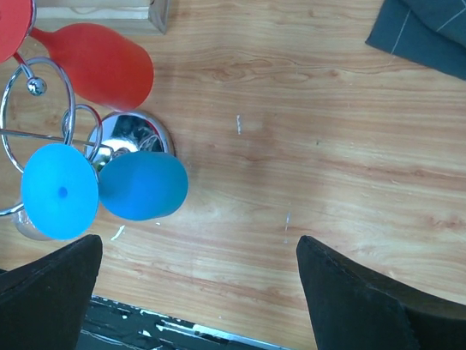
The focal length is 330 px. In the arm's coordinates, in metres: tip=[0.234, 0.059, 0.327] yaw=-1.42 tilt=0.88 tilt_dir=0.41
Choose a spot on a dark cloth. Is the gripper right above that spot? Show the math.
Dark cloth: pixel (440, 33)
Where the gripper would land: (275, 208)
Gap right in the image ≈ 0.182 m
Gap up in the image ≈ 0.198 m
Image right, in the arm's axes = (cos(yaw), sin(yaw)) = (cos(-1.42), sin(-1.42)) = (0.150, -0.989)
Image up, in the arm's axes = (-sin(yaw), cos(yaw)) = (0.989, 0.150)
Move = gap right × image right + gap up × image up = 0.182 × (0.150, -0.989) + 0.198 × (0.989, 0.150) = (0.223, -0.150) m
Target = tip + move = (0.234, 0.059) + (0.223, -0.150) = (0.457, -0.091) m
Distance to move = √(0.223² + (-0.150)²) = 0.269 m
Lined up (within 0.02 m)? 0.269 ≥ 0.02, so no
